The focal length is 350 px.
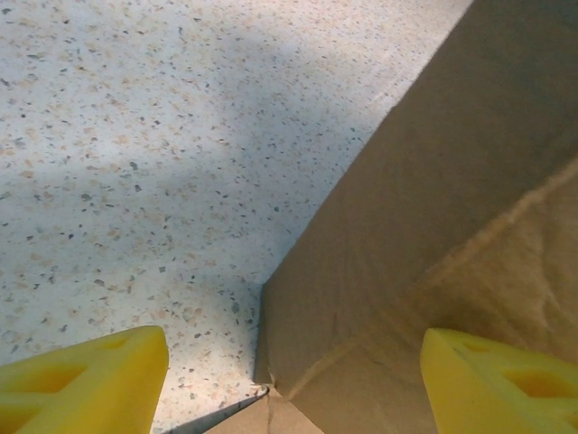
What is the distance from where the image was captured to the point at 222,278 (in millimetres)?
172

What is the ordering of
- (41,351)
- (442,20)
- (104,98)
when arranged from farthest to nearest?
(442,20) → (104,98) → (41,351)

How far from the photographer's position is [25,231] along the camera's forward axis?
0.135 meters

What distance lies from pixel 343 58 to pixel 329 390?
272mm

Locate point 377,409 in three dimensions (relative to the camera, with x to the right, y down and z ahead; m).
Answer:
(0.030, 0.066, 0.120)

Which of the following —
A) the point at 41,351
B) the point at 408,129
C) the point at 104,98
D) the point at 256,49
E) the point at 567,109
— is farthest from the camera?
the point at 256,49

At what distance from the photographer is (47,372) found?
70 mm

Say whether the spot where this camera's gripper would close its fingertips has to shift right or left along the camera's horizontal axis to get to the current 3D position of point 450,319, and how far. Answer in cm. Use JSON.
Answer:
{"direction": "right", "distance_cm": 3.9}

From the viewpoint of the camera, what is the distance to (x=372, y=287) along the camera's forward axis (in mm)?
101

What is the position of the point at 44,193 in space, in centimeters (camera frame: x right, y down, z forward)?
(-10.0, -0.9, 14.3)

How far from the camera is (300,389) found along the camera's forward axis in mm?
137

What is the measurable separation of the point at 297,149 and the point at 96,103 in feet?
0.389

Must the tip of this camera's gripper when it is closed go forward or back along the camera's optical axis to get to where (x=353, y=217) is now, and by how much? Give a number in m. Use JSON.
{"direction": "forward", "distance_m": 0.025}

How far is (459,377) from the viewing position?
0.243ft

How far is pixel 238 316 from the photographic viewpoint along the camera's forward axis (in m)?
0.169

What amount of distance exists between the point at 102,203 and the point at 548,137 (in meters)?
0.159

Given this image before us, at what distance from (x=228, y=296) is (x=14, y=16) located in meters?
0.165

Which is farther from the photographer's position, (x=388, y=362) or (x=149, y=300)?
(x=149, y=300)

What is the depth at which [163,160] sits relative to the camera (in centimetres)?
17.8

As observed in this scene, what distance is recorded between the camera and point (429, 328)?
0.090m

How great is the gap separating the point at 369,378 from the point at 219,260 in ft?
0.301

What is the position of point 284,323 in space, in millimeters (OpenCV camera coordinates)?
(-2, 46, 150)

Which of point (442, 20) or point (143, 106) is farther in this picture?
point (442, 20)

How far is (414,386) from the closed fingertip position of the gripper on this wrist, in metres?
0.040

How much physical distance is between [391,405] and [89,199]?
0.144 meters

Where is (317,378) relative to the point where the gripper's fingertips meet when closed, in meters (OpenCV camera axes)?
(0.009, 0.024, 0.033)

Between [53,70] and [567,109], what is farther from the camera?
[53,70]
